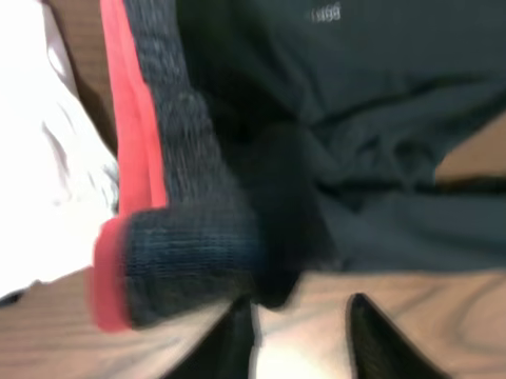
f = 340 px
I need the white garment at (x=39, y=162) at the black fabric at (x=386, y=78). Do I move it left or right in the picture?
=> right
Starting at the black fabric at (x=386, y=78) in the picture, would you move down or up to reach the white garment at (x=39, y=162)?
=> down
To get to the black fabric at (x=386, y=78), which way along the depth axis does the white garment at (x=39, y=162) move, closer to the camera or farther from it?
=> farther
